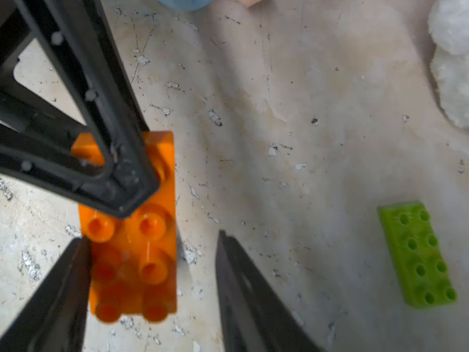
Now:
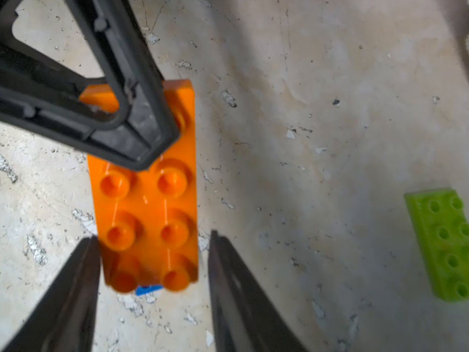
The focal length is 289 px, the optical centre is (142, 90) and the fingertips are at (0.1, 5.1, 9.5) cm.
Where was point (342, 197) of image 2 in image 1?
[320, 210]
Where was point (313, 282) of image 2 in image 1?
[294, 292]
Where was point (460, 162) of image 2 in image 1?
[427, 176]
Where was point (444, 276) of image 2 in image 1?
[413, 284]
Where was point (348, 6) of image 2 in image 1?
[325, 30]
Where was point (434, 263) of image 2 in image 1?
[404, 272]
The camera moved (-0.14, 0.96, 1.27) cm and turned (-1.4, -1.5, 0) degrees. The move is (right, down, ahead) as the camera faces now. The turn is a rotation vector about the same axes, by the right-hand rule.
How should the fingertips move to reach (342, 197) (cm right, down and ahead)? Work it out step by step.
Match in image 1: (320, 210)
Lens distortion: small
Corrected for the turn = (320, 210) rotated by (1.4, 1.5, 0) degrees = (329, 204)
Disparity in x = 329 - 342 = -13 px
Pixels from centre = 329 - 142 = 187 px
Depth = (focal length * move right - pixels from centre * move ahead) / disparity = (289 * (-0.14) - 187 * 1.27) / (-13) = (-40.46 - 237.49) / (-13) = -277.95 / (-13) = 21.4 cm
Right of the camera: about 14.8 cm
Down from the camera: about 7.4 cm
From the fingertips = (right, down, depth) - fingertips = (14.8, 7.4, 21.4) - (0.1, 5.1, 9.5) = (14.7, 2.3, 11.9) cm
Is that point where the fingertips would close? no
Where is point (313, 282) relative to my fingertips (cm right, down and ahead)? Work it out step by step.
Match in image 1: (294, 292)
Lens distortion: small
Corrected for the turn = (294, 292) rotated by (1.4, 1.5, 0) degrees = (301, 284)
Disparity in x = 301 - 313 = -12 px
Pixels from centre = 301 - 142 = 159 px
Depth = (focal length * move right - pixels from centre * move ahead) / disparity = (289 * (-0.14) - 159 * 1.27) / (-12) = (-40.46 - 201.93) / (-12) = -242.39 / (-12) = 20.2 cm
Right of the camera: about 12.0 cm
Down from the camera: about 12.6 cm
From the fingertips = (right, down, depth) - fingertips = (12.0, 12.6, 20.2) - (0.1, 5.1, 9.5) = (11.9, 7.5, 10.7) cm
Is that point where the fingertips would close? no
